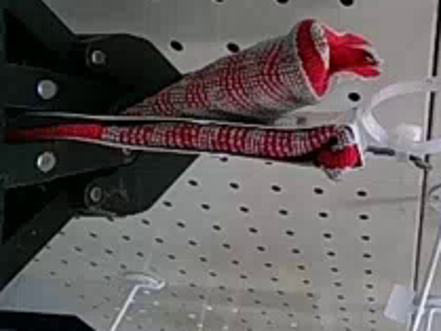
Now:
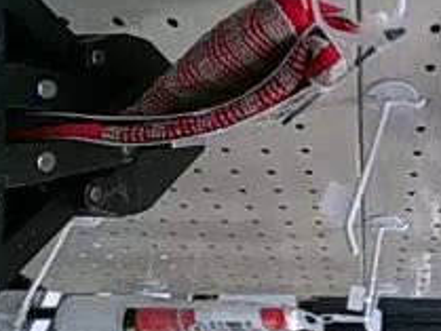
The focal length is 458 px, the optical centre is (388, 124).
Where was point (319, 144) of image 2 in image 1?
[380, 235]
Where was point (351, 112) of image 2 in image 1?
[413, 208]
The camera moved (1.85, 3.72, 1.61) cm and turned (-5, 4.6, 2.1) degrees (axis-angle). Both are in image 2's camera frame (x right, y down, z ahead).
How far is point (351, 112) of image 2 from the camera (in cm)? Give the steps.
Match in image 1: (413, 208)
Lens distortion: small
Without the rotation = (413, 208) rotated by (5, -4.6, -2.1) degrees = (378, 167)
Shift in y = 167 − 112 = 55 px
Pixels from centre = 167 − 124 = 43 px
Depth = (focal length × move down − pixels from centre × move ahead) ÷ shift = (458 × 3.72 − 43 × 1.61) ÷ 55 = (1703.76 − 69.23) ÷ 55 = 1634.53 ÷ 55 = 29.7 cm
